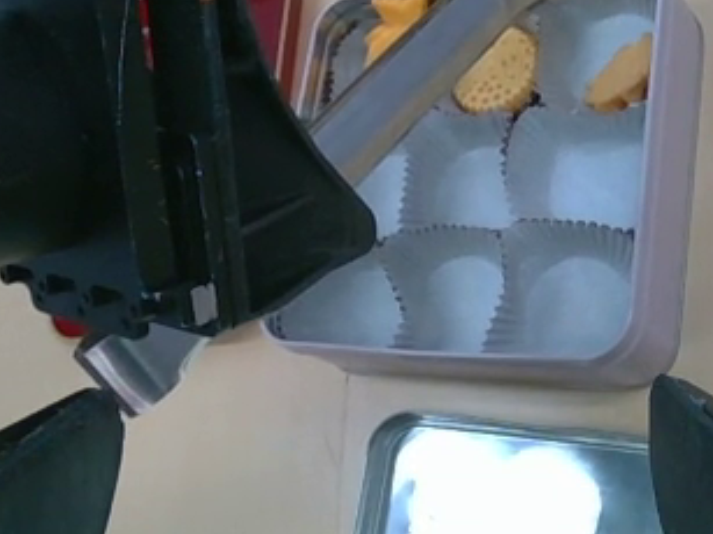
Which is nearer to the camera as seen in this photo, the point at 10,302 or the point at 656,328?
the point at 656,328

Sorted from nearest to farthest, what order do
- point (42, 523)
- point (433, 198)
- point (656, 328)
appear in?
point (42, 523)
point (656, 328)
point (433, 198)

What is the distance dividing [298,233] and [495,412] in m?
0.187

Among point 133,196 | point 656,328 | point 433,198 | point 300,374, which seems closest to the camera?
point 133,196

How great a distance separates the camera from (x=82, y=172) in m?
0.208

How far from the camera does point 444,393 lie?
42.9cm

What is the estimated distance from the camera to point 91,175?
0.687ft

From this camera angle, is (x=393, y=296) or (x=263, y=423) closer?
(x=393, y=296)

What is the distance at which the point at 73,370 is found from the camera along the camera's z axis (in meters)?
0.582

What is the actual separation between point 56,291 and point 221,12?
8.3 cm

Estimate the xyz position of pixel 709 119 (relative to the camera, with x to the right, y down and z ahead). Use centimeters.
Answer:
(15.5, -6.5, 39.6)

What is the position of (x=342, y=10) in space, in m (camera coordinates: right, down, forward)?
(-0.007, -0.131, 0.473)

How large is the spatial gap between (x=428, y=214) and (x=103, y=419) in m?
0.310

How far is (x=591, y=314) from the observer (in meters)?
0.391

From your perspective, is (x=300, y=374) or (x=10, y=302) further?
(x=10, y=302)

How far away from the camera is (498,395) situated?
413 millimetres

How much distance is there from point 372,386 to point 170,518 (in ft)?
0.465

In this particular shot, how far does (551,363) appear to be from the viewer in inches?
13.86

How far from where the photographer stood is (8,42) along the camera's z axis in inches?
7.86

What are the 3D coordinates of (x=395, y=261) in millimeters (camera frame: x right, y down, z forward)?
(19, -3, 429)

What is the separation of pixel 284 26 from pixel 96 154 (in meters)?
0.351

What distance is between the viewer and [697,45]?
1.314 ft

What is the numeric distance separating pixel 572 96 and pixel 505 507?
0.187 m
